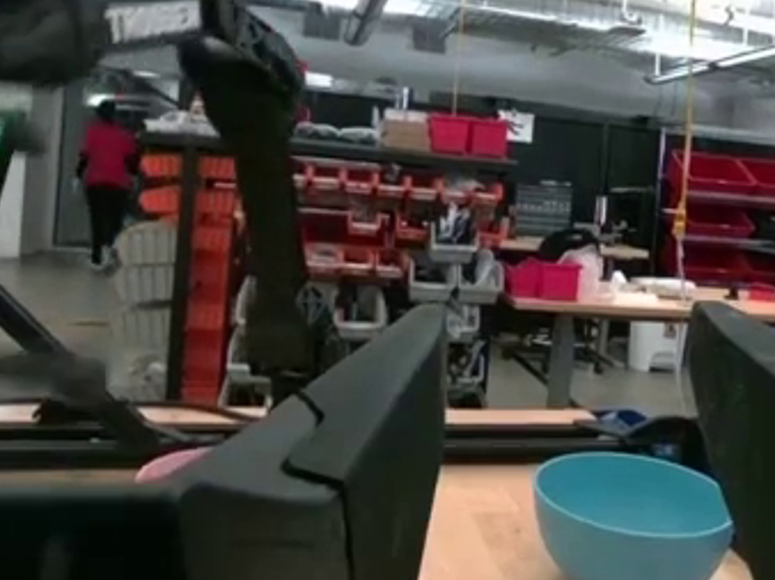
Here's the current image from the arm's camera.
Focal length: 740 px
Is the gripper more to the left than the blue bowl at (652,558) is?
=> yes
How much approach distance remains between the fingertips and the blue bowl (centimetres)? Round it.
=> 27 centimetres
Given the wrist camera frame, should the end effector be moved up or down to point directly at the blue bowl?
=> down
